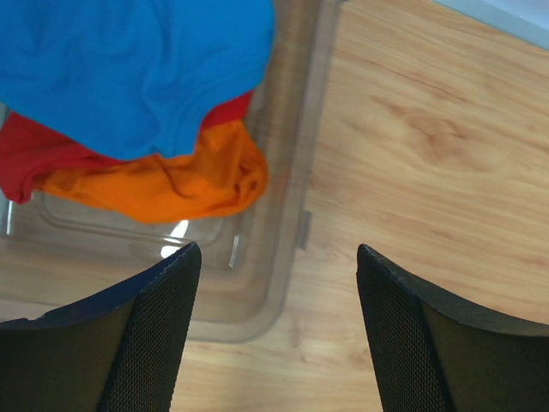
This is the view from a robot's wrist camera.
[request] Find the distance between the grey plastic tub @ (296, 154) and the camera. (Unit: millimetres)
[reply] 290 mm
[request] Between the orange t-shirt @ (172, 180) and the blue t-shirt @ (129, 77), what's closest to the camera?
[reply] the blue t-shirt
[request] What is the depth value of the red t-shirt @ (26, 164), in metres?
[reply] 0.271 m
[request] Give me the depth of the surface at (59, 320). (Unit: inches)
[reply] 2.6 in
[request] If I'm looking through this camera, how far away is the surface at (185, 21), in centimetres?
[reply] 26.5 cm
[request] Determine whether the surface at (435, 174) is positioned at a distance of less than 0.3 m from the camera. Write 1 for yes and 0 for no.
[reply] 0
